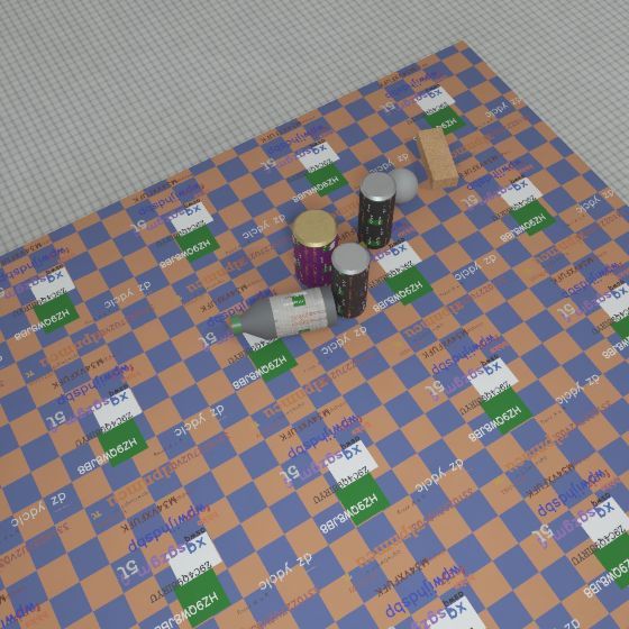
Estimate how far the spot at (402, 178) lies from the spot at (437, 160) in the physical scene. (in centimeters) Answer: 9 cm.
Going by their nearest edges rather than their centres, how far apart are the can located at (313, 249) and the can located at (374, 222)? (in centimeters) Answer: 5 cm.
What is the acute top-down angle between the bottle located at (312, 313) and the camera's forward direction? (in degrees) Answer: 79 deg.
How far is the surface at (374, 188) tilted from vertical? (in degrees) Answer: 90 deg.
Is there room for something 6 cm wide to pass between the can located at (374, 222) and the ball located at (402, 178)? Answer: Nope.
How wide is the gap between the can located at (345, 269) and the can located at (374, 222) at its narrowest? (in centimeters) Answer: 8 cm.
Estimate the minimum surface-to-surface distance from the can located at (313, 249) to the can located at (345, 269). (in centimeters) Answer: 2 cm.
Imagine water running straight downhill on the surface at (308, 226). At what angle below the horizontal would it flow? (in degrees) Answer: 0 deg.
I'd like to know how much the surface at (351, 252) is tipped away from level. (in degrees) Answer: 0 deg.
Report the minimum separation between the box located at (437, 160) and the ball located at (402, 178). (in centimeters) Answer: 3 cm.
